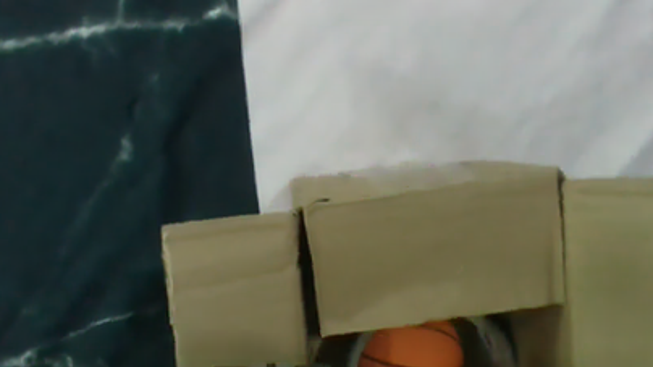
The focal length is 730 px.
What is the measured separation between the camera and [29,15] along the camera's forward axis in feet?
1.373

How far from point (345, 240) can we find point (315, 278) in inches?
0.77

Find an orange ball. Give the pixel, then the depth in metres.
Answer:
(412,359), 0.386 metres

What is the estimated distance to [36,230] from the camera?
1.402ft

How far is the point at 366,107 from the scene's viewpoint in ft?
1.428

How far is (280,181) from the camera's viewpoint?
435 mm

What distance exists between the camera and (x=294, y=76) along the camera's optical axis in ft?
1.414

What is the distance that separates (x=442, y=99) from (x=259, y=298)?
20.2cm

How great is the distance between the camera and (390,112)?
1.432 ft

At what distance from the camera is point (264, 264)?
11.31 inches

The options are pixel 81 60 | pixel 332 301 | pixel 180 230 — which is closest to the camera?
pixel 180 230

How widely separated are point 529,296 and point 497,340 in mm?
91

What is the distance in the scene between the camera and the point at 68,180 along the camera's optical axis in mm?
426

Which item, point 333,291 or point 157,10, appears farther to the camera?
point 157,10

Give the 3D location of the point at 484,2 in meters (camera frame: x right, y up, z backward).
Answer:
(0.092, 0.106, -0.435)

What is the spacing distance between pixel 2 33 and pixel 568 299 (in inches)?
13.28

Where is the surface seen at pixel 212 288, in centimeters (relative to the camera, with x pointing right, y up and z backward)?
(-4.3, -4.0, -27.7)

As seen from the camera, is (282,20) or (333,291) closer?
(333,291)

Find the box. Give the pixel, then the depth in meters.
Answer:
[645, 312], 0.296 meters
